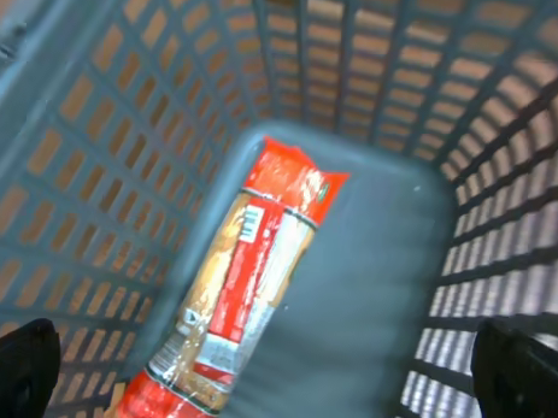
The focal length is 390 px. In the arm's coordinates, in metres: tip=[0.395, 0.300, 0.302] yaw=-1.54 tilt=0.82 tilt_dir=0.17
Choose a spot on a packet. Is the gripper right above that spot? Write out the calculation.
Packet: pixel (181, 388)
Where the gripper would land: (304, 345)
Offset right in the image: about -0.102 m
Offset up in the image: about -0.035 m
Image right, in the arm's axes = (cos(yaw), sin(yaw)) = (cos(-1.54), sin(-1.54)) = (0.031, -1.000)
Image up, in the arm's axes = (-sin(yaw), cos(yaw)) = (1.000, 0.031)
Move = offset right * image right + offset up * image up = -0.102 * (0.031, -1.000) + (-0.035) * (1.000, 0.031) = (-0.038, 0.101) m
Target = tip + move = (0.395, 0.300) + (-0.038, 0.101) = (0.357, 0.401) m
Length of the move = sqrt((-0.038)^2 + 0.101^2) = 0.108 m
Lined up (within 0.02 m)? 0.108 >= 0.02, so no
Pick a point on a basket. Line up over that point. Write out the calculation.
Basket: pixel (452, 90)
Where the gripper would land: (304, 345)
Offset right in the image: about 0.119 m
Offset up in the image: about 0.176 m
Image right, in the arm's axes = (cos(yaw), sin(yaw)) = (cos(-1.54), sin(-1.54)) = (0.031, -1.000)
Image up, in the arm's axes = (-sin(yaw), cos(yaw)) = (1.000, 0.031)
Move = offset right * image right + offset up * image up = 0.119 * (0.031, -1.000) + 0.176 * (1.000, 0.031) = (0.180, -0.114) m
Target = tip + move = (0.395, 0.300) + (0.180, -0.114) = (0.575, 0.186) m
Length of the move = sqrt(0.180^2 + (-0.114)^2) = 0.213 m
Lined up already (within 0.02 m)? 0.213 >= 0.02, so no
